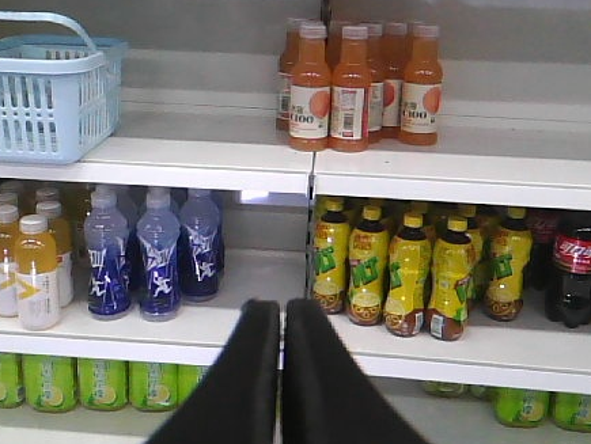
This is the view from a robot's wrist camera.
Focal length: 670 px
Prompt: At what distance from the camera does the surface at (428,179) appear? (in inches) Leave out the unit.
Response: 37.8

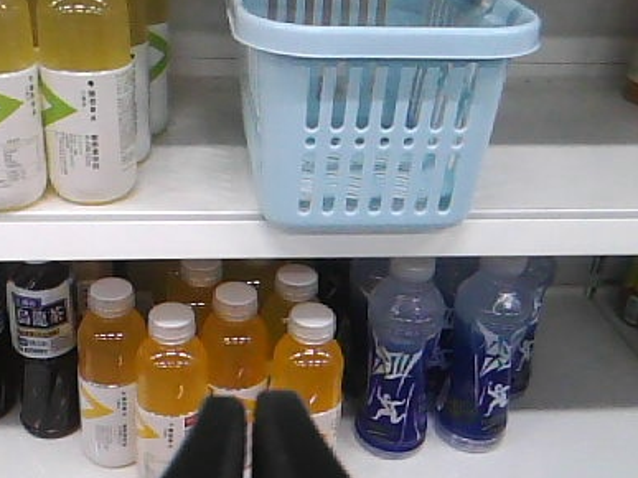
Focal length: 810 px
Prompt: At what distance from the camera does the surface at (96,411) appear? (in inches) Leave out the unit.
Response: 28.5

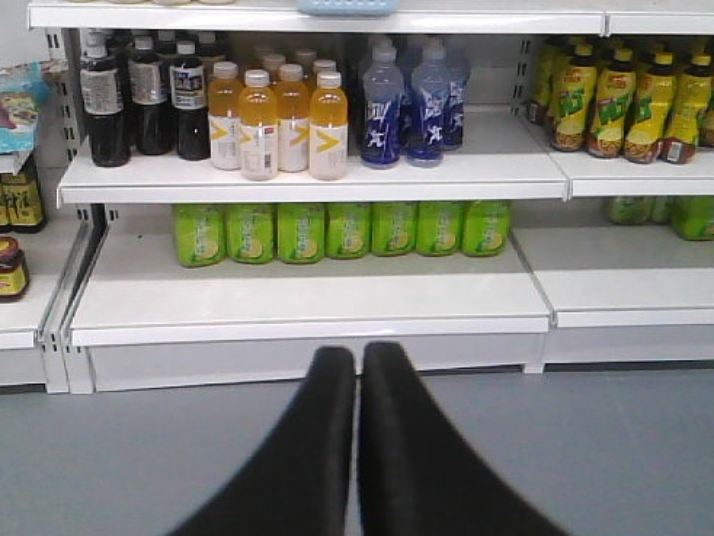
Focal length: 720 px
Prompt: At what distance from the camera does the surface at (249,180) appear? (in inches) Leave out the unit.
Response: 48.9

